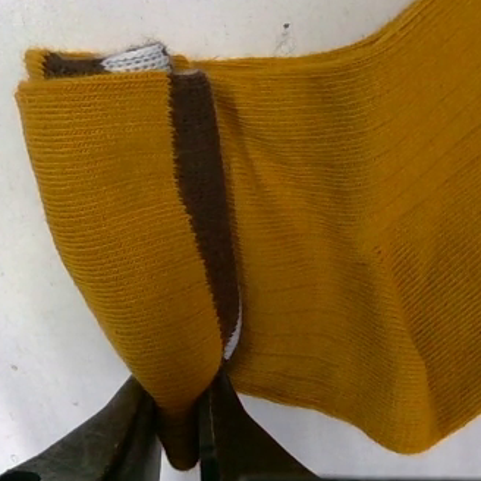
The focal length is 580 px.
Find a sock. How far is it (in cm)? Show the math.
Pixel: (417, 207)
Endpoints: (342, 48), (431, 443)
Apparent size = sqrt((431 - 342)**2 + (443 - 48)**2) = 405 px
Actual size ~ 9.3 cm
Distance = focal length * actual size / apparent size = 580 * 9.3 / 405 = 13.3 cm
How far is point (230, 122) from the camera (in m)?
0.12
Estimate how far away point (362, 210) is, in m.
0.12
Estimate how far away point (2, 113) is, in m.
0.12
